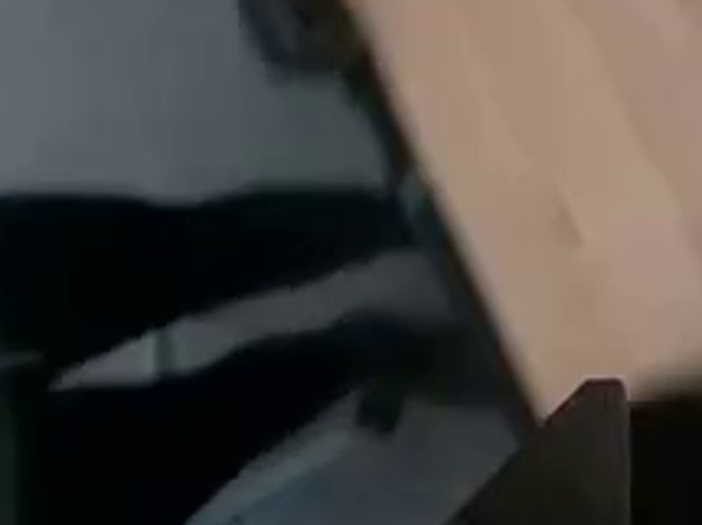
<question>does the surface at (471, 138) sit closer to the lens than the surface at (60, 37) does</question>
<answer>Yes</answer>
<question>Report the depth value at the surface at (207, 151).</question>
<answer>176.9 centimeters or so.</answer>
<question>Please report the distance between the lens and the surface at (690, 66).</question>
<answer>42.5 centimeters or so.</answer>
